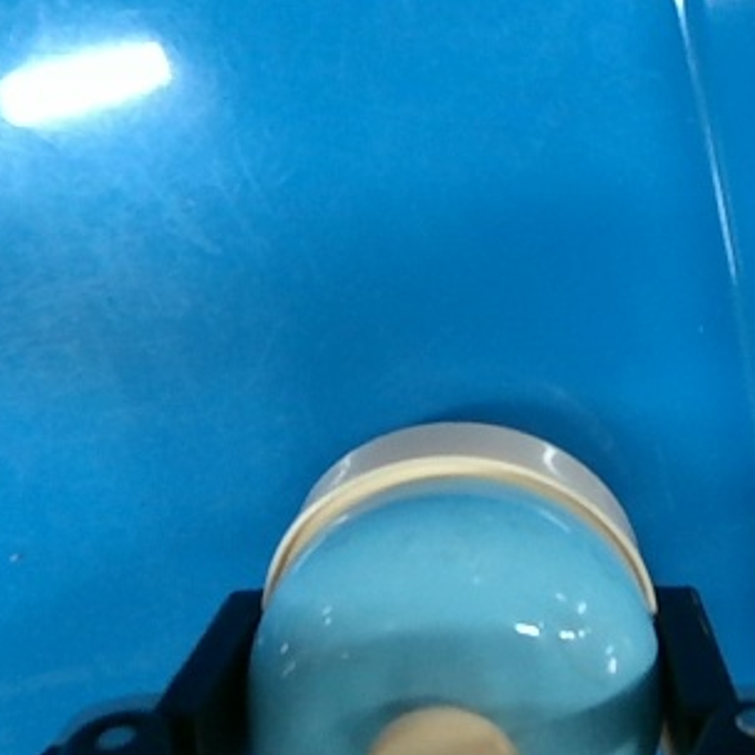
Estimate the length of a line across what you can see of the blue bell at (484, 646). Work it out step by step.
Physical size ≈ 5.3 cm
Edges: (254, 646), (656, 646)
Apparent size = 656 - 254 = 402 px
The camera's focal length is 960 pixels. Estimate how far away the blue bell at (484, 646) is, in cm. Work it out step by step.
Distance from the camera = focal length · physical size / apparent size = 960 · 5.3 / 402 = 12.7 cm
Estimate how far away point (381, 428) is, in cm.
16.1
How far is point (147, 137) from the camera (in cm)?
15.2
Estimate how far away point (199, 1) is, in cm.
14.8
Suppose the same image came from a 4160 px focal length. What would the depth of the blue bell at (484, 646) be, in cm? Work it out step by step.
Distance from the camera = focal length · physical size / apparent size = 4160 · 5.3 / 402 = 54.8 cm
